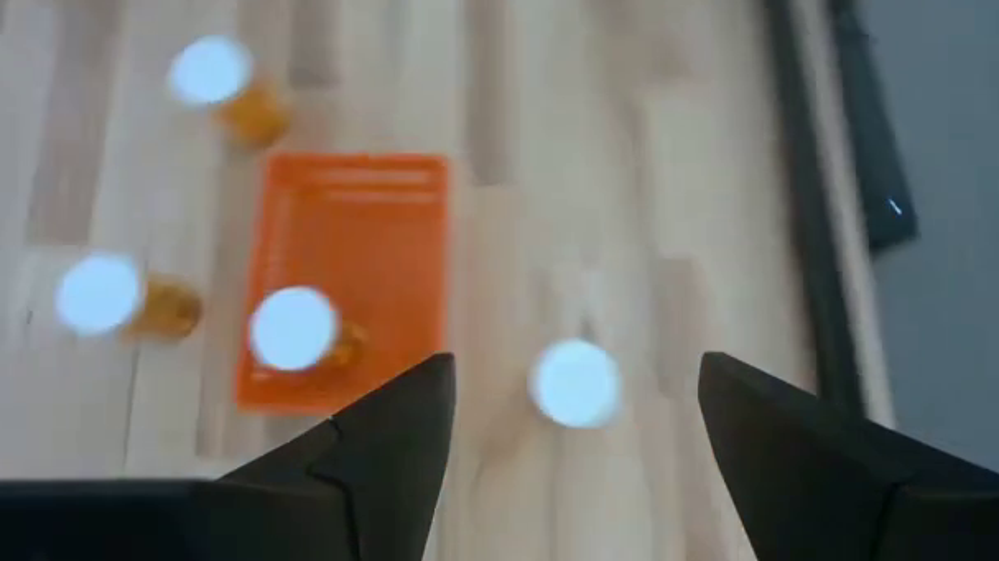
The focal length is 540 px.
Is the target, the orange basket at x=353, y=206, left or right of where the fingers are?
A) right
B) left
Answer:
B
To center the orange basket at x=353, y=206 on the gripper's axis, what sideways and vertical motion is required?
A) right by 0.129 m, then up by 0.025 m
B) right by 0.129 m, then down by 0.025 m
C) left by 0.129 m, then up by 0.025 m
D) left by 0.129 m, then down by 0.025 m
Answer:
D
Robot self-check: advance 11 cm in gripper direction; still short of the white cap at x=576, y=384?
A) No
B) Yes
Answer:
B
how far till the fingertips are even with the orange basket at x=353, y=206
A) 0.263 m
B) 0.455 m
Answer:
A
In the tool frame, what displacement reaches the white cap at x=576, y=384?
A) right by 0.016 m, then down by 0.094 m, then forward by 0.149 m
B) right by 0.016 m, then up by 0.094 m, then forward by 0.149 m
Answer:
A
